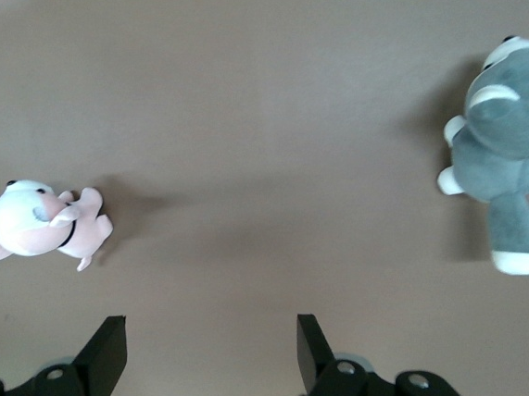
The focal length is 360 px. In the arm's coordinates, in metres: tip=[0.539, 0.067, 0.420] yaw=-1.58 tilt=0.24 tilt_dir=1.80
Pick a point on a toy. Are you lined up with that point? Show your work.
Toy: pixel (35, 222)
Where the gripper would land: (287, 188)
Error right in the picture ≈ -0.336 m
Error up in the picture ≈ -0.034 m
Picture right, in the arm's axes = (cos(yaw), sin(yaw)) = (cos(-1.58), sin(-1.58)) = (-0.009, -1.000)
Picture up, in the arm's axes = (-sin(yaw), cos(yaw)) = (1.000, -0.009)
Move = error right * picture right + error up * picture up = -0.336 * (-0.009, -1.000) + (-0.034) * (1.000, -0.009) = (-0.031, 0.336) m
New position = tip + move = (0.539, 0.067) + (-0.031, 0.336) = (0.508, 0.403) m
Distance to move = sqrt((-0.031)^2 + 0.336^2) = 0.337 m
Lined up (within 0.02 m)? 0.337 >= 0.02, so no
